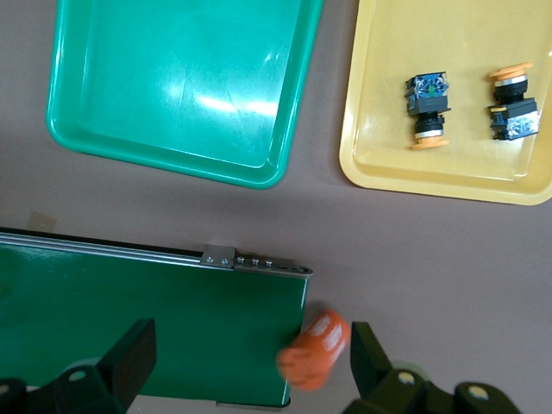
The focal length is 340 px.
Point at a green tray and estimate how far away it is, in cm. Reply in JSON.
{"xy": [181, 87], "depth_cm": 36.4}
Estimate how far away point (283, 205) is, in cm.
39.4
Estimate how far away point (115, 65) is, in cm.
35.6
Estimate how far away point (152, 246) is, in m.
0.393
